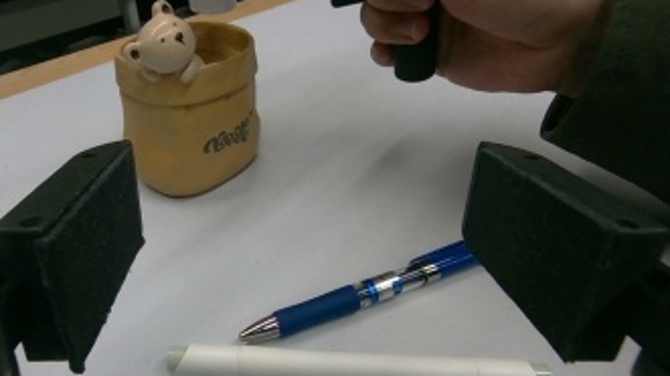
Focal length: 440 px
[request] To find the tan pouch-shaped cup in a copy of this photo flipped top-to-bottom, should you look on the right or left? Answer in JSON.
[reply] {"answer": "left"}
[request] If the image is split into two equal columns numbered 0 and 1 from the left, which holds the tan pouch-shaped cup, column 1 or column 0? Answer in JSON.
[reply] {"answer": "column 0"}
